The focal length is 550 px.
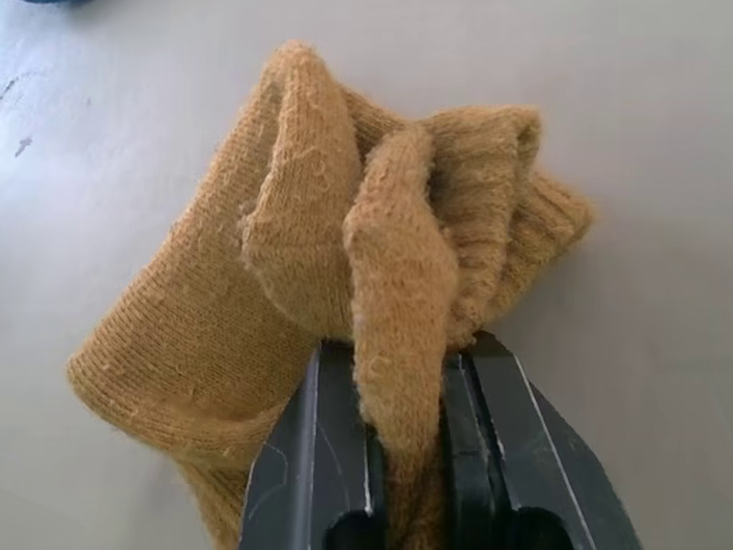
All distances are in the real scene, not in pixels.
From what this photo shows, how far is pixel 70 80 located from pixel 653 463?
0.224 metres

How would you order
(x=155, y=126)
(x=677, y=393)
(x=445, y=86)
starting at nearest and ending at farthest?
1. (x=677, y=393)
2. (x=445, y=86)
3. (x=155, y=126)

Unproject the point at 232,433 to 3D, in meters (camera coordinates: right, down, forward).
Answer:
(-0.023, 0.027, 0.093)

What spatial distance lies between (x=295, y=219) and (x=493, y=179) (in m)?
0.031

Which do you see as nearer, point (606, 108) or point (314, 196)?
point (314, 196)

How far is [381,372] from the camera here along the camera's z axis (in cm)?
6.2

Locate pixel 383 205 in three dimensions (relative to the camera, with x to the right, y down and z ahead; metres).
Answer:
(0.002, -0.009, 0.071)

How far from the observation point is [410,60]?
139mm

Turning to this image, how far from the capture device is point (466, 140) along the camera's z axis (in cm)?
8.7

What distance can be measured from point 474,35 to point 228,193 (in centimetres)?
7.5

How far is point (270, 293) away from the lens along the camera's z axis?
8.3 cm

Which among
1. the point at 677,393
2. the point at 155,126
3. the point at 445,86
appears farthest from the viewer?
the point at 155,126

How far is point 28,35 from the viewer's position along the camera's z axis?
23.3 cm

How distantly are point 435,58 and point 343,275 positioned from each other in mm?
83

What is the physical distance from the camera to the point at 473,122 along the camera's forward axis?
87mm

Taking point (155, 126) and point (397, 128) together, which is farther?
point (155, 126)

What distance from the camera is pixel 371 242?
6.7 cm

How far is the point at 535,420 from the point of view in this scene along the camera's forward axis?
6.4 centimetres

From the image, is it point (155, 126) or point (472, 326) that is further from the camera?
point (155, 126)

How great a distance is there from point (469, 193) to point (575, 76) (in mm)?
53

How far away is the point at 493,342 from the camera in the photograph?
0.260 ft

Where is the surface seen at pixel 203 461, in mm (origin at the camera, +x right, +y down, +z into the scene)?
(-28, 32, 92)
